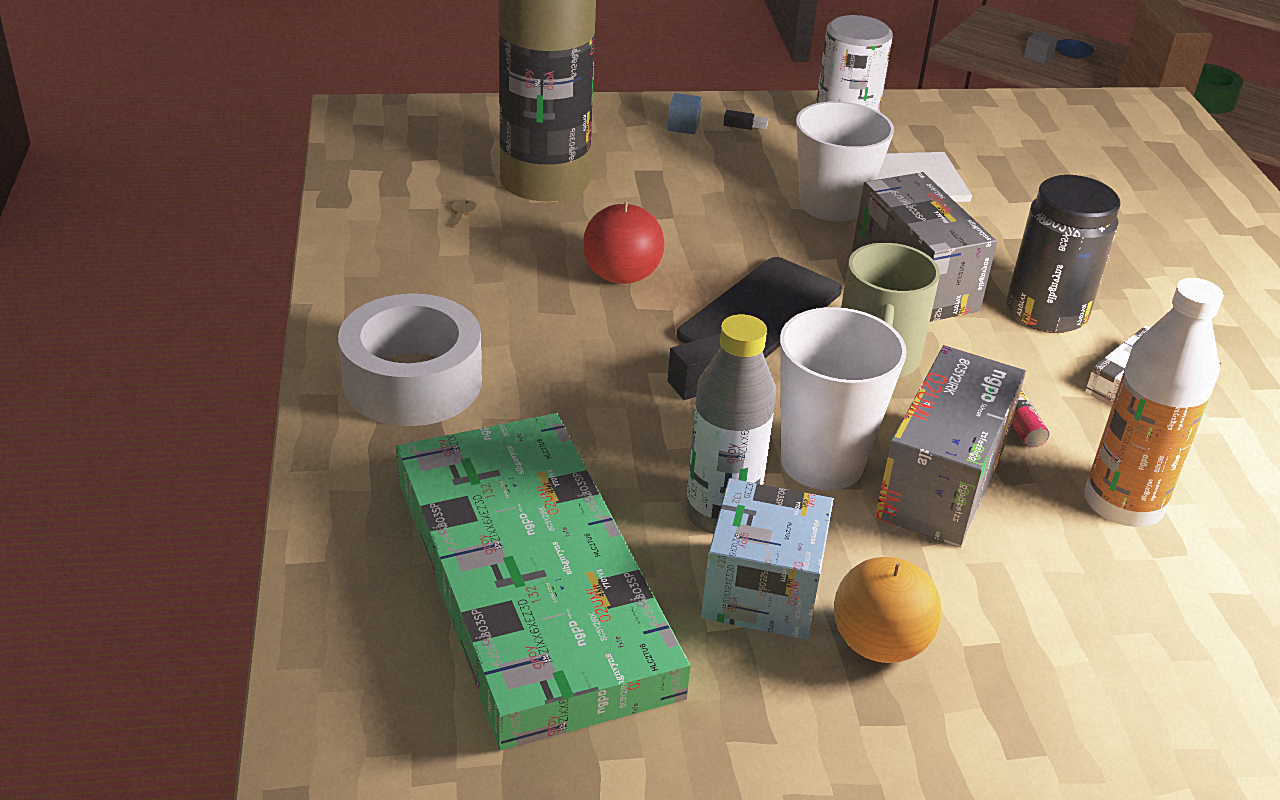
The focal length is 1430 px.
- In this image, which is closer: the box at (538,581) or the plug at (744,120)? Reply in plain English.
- Looks like the box.
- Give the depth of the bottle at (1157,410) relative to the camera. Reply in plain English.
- I'd say 0.99 metres.
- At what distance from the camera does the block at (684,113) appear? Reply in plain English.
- Around 1.48 metres.
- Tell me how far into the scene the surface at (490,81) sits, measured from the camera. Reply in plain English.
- I'd estimate 3.19 metres.
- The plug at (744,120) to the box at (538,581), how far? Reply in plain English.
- The distance is about 0.72 metres.
